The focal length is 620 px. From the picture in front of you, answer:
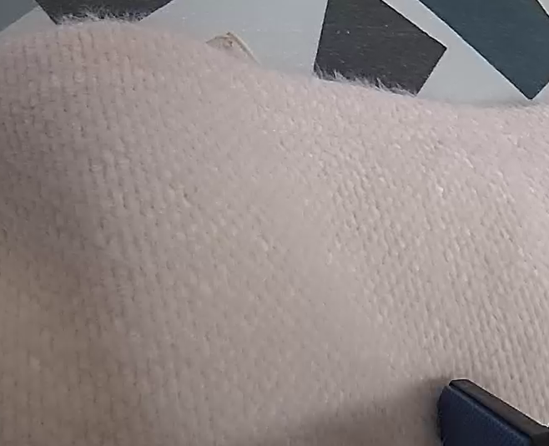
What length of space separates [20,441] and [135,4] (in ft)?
0.59

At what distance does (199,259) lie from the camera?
12.4 centimetres

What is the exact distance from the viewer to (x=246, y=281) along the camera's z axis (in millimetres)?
127

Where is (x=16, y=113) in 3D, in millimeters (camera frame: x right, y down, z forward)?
(-55, -24, 124)

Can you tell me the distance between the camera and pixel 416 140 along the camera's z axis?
6.60 inches

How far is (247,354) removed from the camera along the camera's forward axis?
122mm

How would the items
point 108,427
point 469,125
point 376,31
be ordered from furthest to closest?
point 376,31 → point 469,125 → point 108,427

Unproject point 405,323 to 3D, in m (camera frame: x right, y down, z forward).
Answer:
(0.030, 0.023, 0.140)

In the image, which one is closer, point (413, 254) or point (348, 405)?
point (348, 405)

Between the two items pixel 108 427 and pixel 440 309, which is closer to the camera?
pixel 108 427

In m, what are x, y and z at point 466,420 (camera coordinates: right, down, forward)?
(0.041, 0.041, 0.123)

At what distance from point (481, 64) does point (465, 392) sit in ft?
0.56

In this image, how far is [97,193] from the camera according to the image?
0.12m

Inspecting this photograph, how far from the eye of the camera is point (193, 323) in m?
0.12

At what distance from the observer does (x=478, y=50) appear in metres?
0.26

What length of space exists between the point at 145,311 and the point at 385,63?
162 millimetres

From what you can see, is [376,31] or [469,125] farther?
[376,31]

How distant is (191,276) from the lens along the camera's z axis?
0.403 feet

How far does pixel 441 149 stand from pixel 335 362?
7.2cm

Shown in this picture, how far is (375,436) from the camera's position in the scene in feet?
0.42

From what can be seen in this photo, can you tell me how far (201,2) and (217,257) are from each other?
148 millimetres

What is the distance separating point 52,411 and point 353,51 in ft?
0.60

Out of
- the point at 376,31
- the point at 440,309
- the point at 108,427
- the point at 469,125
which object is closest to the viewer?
the point at 108,427
